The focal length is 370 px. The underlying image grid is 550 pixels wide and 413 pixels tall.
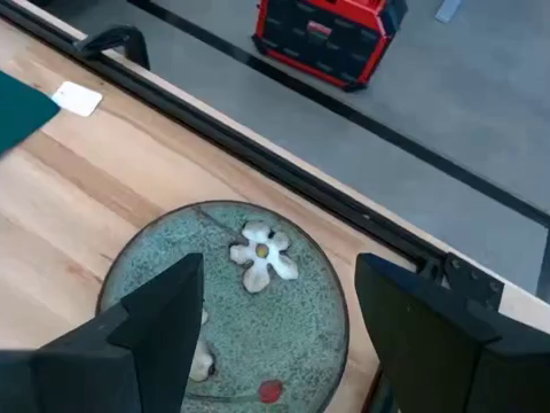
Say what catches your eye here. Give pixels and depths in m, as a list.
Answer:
- floral plate [227, 286]: 0.336 m

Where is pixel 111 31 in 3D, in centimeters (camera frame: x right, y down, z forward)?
(-19.1, -20.4, 41.9)

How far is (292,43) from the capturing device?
5.067 ft

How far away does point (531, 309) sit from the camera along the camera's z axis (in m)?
0.405

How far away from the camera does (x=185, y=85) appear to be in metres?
1.486

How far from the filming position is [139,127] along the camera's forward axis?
1.335ft

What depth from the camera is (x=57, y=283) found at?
0.313 meters

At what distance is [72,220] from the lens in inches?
13.48

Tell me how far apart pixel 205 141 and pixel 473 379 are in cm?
38.4

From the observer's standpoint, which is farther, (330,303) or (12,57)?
(12,57)

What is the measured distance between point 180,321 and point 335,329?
0.274m

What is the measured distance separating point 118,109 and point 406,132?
143.4cm

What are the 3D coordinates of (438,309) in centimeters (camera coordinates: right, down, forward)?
(3.1, 2.0, 7.3)

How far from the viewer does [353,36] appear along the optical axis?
1.421m

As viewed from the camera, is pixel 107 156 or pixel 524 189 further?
pixel 524 189

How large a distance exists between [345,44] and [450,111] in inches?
24.82

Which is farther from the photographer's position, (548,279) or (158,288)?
(548,279)

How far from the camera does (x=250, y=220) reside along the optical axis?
0.362m
